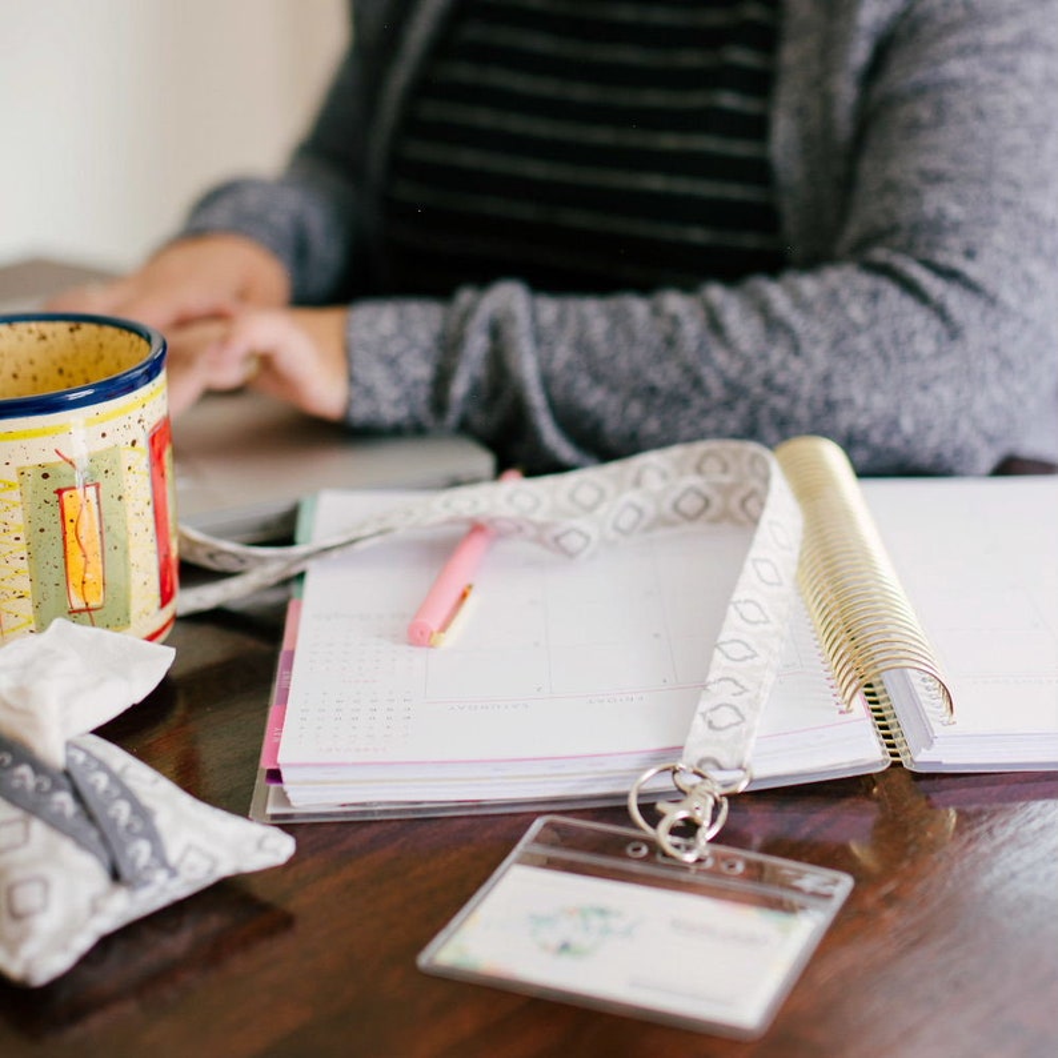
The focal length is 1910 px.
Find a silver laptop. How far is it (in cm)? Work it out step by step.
Pixel: (293, 463)
Endpoints: (176, 465), (493, 460)
Apparent span = sqrt((493 - 176)^2 + (465 - 460)^2) = 317 px
True span: about 13.1 cm
Distance from the camera = focal length * true span / apparent span = 1910 * 13.1 / 317 = 78.9 cm
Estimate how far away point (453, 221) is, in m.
1.070
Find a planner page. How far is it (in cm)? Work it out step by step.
Pixel: (529, 673)
Endpoints: (295, 668), (865, 710)
Apparent span = sqrt((865 - 295)^2 + (710 - 668)^2) = 572 px
True span: about 17.9 cm
Distance from the camera = focal length * true span / apparent span = 1910 * 17.9 / 572 = 59.8 cm
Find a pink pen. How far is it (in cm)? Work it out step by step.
Pixel: (452, 585)
Endpoints: (419, 645), (515, 471)
Apparent span = sqrt((515 - 419)^2 + (645 - 471)^2) = 199 px
True span: about 6.6 cm
Distance from the camera = focal length * true span / apparent span = 1910 * 6.6 / 199 = 63.3 cm
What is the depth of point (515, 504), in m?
0.695
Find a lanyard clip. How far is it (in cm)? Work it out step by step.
Pixel: (688, 809)
Endpoints: (648, 833), (748, 772)
Apparent span = sqrt((748 - 648)^2 + (833 - 772)^2) = 117 px
True span: about 3.4 cm
Distance from the camera = focal length * true span / apparent span = 1910 * 3.4 / 117 = 55.5 cm
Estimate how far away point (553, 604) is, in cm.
64.4
